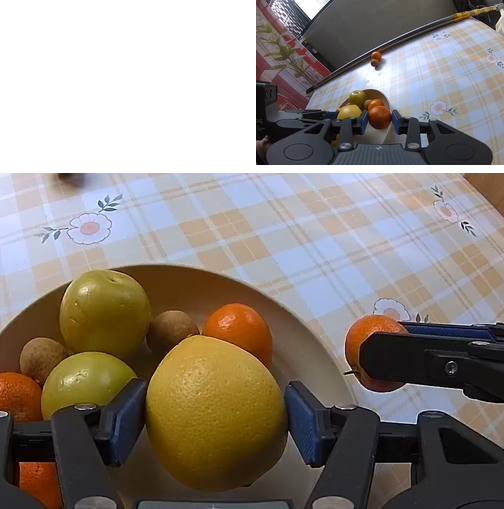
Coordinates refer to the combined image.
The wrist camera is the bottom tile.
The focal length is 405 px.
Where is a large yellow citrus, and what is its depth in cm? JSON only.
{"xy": [217, 411], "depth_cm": 12.6}
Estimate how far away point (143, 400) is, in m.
0.138
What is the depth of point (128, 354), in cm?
19.2
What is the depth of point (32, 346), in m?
0.184
